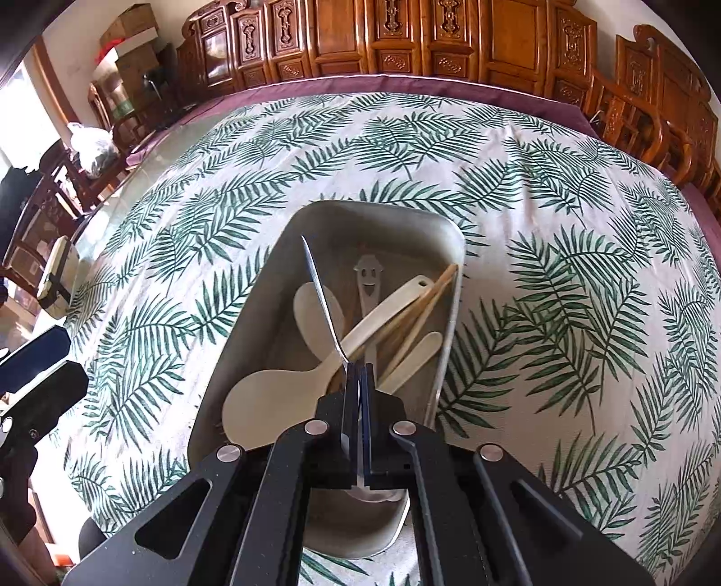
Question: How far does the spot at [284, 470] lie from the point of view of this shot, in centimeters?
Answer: Maybe 6.1 centimeters.

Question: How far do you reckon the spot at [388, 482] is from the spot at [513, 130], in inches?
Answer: Close to 18.5 inches.

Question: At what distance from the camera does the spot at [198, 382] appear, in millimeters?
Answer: About 195 millimeters.

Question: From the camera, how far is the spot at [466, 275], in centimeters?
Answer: Approximately 21.0 centimeters.

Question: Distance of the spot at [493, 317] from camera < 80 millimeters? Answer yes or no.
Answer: No

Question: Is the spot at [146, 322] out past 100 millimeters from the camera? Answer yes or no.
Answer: Yes

